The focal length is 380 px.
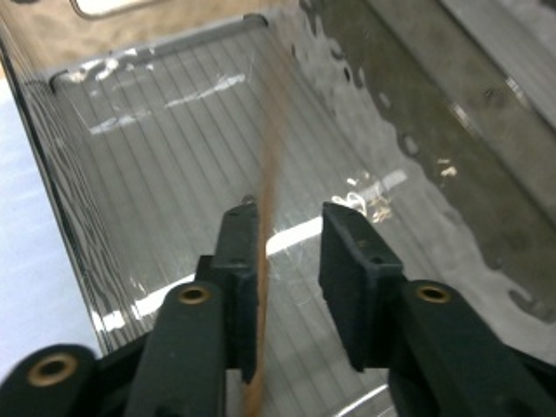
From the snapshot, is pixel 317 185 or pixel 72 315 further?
pixel 317 185

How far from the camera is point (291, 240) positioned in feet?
0.665

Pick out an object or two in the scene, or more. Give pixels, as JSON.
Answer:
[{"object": "blurred brown chopstick", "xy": [266, 216]}]

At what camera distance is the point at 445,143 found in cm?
16.7

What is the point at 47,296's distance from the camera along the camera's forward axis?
17.6cm

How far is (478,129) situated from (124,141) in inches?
7.36

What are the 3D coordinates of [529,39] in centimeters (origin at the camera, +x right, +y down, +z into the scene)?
(18.8, -12.7, 29.1)

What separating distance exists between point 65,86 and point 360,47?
0.174 m

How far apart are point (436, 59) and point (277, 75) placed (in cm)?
9.8

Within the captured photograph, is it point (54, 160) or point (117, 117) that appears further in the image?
point (117, 117)

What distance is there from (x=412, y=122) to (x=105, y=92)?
0.579 ft

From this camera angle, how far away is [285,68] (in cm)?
24.9

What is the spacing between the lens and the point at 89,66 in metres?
0.229

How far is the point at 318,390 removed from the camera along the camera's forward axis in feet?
0.577

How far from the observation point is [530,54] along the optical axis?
285 millimetres

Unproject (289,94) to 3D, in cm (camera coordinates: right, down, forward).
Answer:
(0.7, -7.3, 24.1)

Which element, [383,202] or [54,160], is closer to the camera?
[54,160]

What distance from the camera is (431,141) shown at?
173 mm
